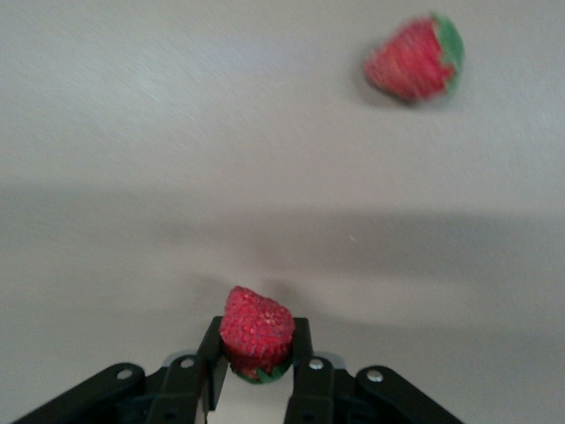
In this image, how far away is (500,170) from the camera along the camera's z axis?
15.5 centimetres

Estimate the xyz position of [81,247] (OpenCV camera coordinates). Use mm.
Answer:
(-101, 17, 169)

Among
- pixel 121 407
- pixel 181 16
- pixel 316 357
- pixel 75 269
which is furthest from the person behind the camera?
pixel 75 269

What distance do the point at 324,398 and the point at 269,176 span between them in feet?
0.318

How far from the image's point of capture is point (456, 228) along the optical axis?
16.0 centimetres

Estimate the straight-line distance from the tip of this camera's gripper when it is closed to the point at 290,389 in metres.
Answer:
0.037

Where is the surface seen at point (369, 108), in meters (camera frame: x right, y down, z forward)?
(0.038, -0.047, 0.153)

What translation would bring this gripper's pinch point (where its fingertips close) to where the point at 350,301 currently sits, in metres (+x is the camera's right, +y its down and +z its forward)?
(0.043, -0.016, 0.004)

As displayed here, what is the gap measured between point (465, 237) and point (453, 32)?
0.292ft

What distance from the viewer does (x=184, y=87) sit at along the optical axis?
15.5 cm

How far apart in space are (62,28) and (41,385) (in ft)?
0.593

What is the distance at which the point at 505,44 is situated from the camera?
0.147 meters

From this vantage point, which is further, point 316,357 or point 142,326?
point 142,326

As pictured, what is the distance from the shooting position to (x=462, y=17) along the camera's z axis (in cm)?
14.6

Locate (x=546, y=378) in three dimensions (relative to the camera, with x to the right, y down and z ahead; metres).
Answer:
(0.132, 0.083, 0.170)

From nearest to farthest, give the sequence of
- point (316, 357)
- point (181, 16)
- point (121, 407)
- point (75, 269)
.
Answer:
point (121, 407) < point (316, 357) < point (181, 16) < point (75, 269)

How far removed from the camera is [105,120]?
0.159 m

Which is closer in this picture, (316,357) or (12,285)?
(316,357)

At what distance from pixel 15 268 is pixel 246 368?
13.4 cm

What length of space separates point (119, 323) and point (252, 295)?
0.270 ft

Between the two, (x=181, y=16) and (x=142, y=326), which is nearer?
(x=181, y=16)

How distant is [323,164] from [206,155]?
0.180 ft

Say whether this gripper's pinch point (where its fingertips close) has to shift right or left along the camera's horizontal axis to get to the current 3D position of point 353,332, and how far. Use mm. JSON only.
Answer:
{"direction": "right", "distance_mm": 45}

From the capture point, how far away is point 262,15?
0.149 m

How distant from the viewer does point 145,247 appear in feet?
0.551

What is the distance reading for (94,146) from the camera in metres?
0.161

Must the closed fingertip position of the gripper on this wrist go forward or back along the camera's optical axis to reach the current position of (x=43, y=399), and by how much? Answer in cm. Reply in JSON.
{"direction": "forward", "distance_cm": 2.0}
